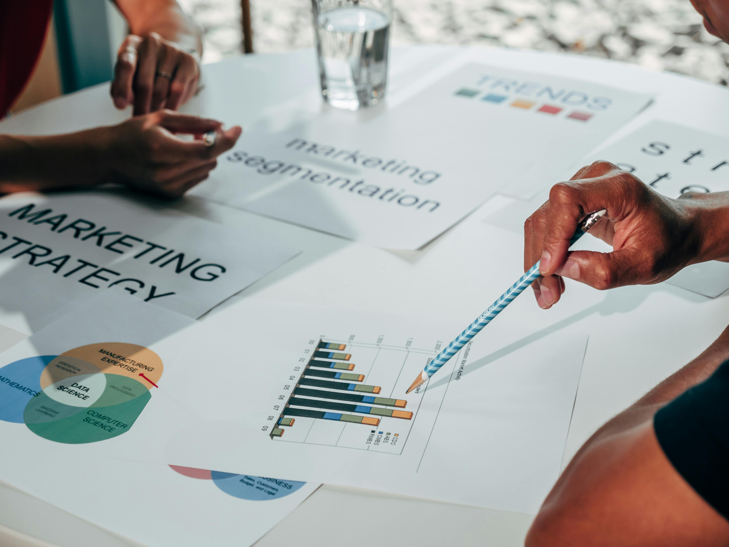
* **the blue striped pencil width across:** 0.6 centimetres
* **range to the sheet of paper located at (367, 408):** 61.2 centimetres
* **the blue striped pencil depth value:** 63.1 centimetres
